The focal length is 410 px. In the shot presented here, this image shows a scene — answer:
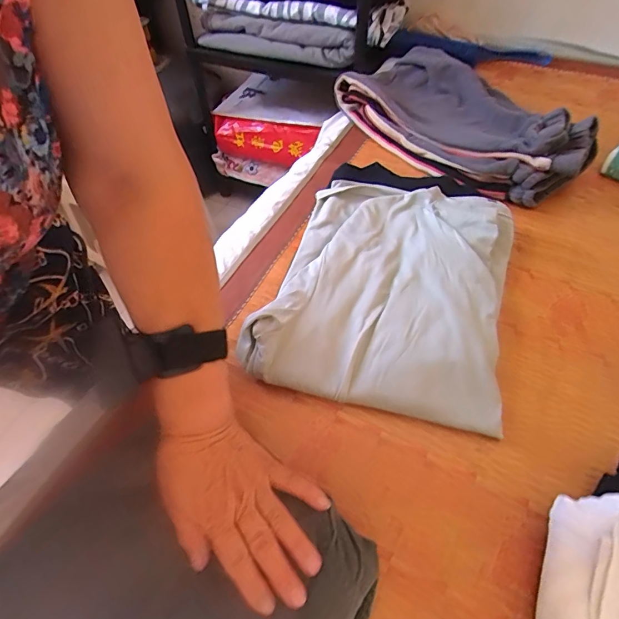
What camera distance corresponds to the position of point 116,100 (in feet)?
0.80

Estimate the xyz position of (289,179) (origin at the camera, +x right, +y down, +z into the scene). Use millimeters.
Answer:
(-34, -217, 689)

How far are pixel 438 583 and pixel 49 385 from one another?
0.49m

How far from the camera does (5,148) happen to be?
0.21m

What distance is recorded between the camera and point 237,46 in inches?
41.22

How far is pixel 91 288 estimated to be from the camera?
19.84 inches

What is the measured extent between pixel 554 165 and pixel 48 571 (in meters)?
0.74

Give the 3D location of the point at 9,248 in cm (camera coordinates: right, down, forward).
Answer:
(-18.0, -3.6, 24.7)

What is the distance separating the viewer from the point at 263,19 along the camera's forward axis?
38.69 inches

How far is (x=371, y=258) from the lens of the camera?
52.6 cm

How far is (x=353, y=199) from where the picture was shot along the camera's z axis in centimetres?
59.4

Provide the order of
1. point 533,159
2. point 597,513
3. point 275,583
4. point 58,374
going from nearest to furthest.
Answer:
point 275,583
point 597,513
point 58,374
point 533,159

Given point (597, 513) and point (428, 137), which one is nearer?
point (597, 513)

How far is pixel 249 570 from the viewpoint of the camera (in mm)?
305

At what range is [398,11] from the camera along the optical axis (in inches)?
37.97

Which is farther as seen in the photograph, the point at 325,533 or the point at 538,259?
the point at 538,259

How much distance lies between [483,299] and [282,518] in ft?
1.05

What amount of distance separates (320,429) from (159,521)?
0.550ft

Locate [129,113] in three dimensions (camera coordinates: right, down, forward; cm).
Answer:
(-11.0, -11.9, 25.2)

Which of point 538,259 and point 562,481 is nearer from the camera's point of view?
point 562,481

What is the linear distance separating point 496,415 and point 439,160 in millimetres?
410

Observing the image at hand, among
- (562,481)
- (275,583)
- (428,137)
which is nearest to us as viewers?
(275,583)

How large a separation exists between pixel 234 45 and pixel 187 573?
1.14 m
